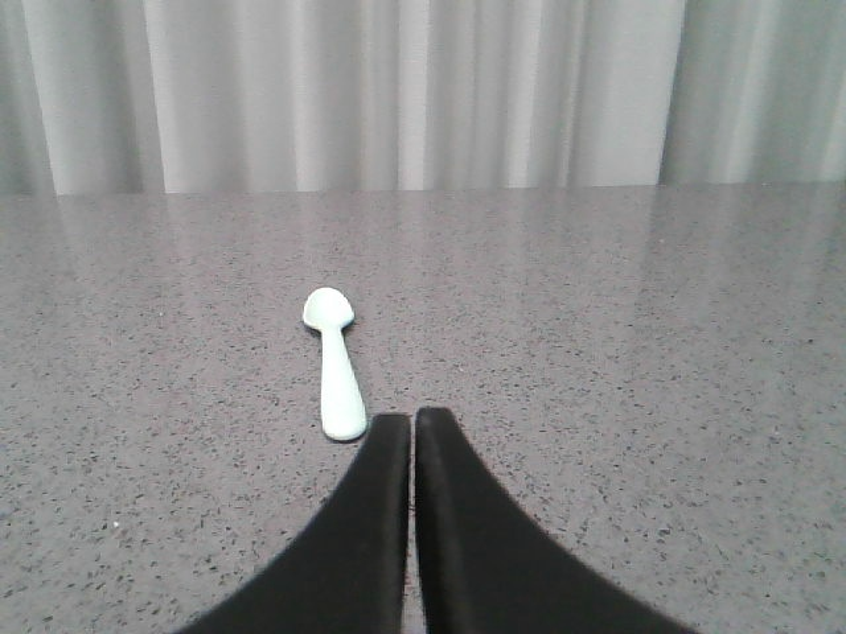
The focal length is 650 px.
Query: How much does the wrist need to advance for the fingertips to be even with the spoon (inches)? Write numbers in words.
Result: Eleven inches.
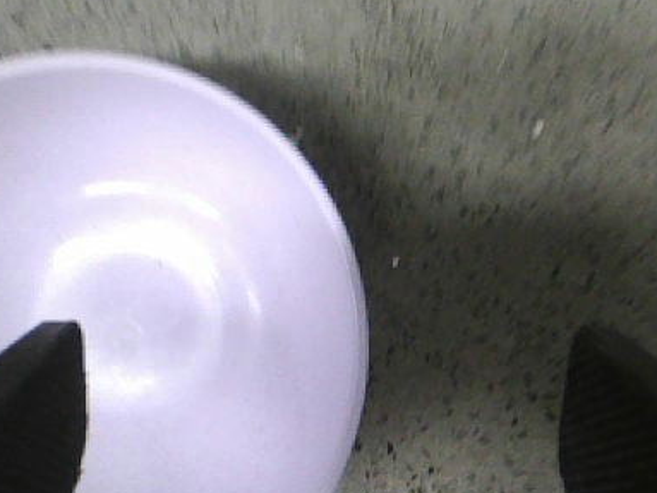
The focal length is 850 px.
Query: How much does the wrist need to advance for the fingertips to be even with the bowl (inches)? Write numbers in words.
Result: Four inches.
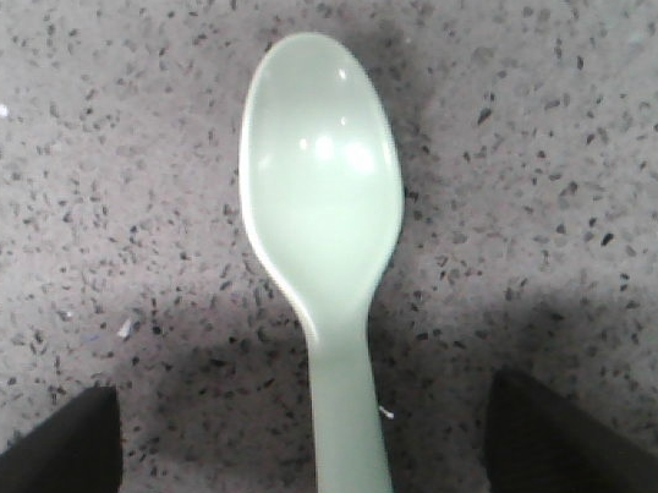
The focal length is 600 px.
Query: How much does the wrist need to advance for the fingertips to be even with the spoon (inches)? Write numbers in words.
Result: One inch.
